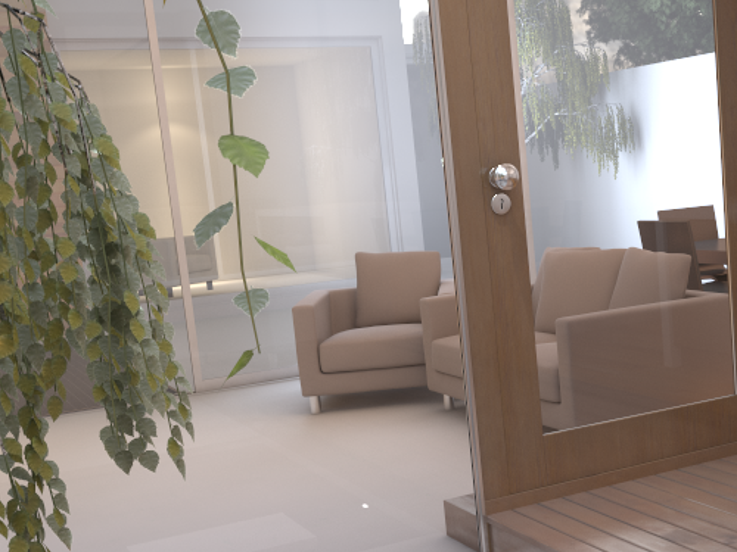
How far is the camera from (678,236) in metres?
3.83

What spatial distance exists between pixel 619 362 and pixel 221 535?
123 centimetres

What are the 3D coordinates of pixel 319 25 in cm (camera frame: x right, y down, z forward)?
(-12, -64, 345)

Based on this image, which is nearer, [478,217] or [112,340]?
[112,340]

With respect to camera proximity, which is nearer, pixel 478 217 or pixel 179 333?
pixel 179 333

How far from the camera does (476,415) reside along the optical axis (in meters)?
3.62

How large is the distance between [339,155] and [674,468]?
56.2 inches

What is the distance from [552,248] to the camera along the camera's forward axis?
3.69m

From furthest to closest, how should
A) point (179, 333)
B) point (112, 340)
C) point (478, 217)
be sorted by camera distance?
point (478, 217) → point (179, 333) → point (112, 340)

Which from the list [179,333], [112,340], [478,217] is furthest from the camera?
[478,217]

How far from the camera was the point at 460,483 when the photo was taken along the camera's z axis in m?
3.63

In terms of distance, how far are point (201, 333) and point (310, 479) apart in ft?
1.59

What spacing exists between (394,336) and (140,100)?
0.86m

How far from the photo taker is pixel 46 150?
1.40 meters

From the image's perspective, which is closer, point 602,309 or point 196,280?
point 196,280

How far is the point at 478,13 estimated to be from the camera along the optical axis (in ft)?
11.7

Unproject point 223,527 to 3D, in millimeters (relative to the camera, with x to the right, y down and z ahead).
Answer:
(-348, 655, 3418)

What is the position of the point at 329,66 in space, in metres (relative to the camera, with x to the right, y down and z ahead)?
(-0.10, -0.54, 3.46)

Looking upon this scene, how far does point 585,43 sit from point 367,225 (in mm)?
850

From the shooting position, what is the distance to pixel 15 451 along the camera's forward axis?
131 centimetres

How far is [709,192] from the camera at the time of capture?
12.7 feet

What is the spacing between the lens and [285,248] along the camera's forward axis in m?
3.44

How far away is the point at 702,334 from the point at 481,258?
812 millimetres
